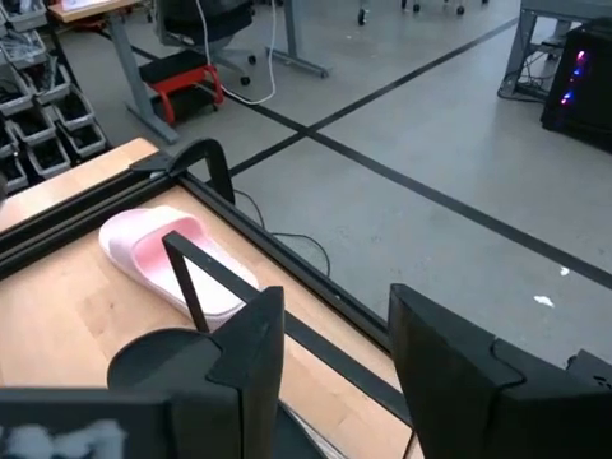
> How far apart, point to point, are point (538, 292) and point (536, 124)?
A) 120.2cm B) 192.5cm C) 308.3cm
A)
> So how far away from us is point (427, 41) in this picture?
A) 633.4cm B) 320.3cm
B)
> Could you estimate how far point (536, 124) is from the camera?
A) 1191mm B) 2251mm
B)
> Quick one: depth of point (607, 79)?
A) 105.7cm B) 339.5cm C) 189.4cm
C)
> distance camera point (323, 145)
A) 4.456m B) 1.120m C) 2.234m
C)
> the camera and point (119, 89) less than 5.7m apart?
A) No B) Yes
B)
